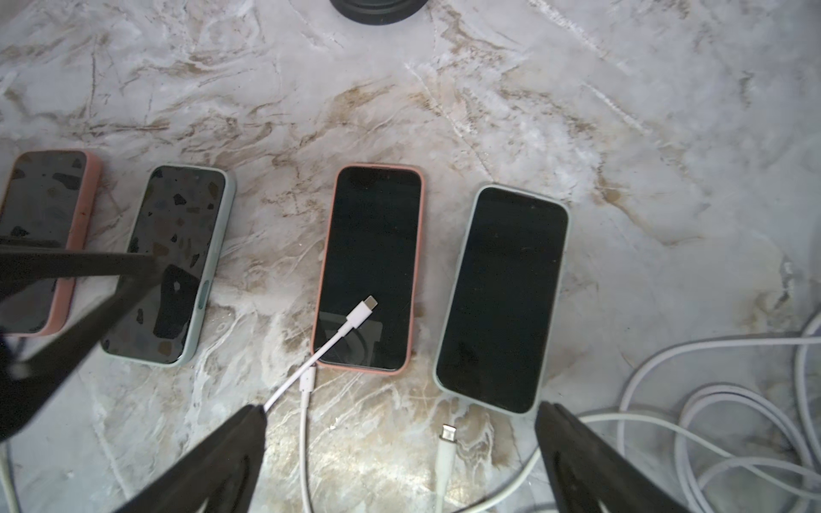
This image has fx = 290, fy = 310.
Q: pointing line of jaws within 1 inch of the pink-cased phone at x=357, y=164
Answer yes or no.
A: no
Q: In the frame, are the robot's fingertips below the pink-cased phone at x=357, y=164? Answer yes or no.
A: yes
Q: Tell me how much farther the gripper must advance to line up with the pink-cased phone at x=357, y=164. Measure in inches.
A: 7.0 inches
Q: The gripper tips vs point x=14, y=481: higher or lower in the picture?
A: higher
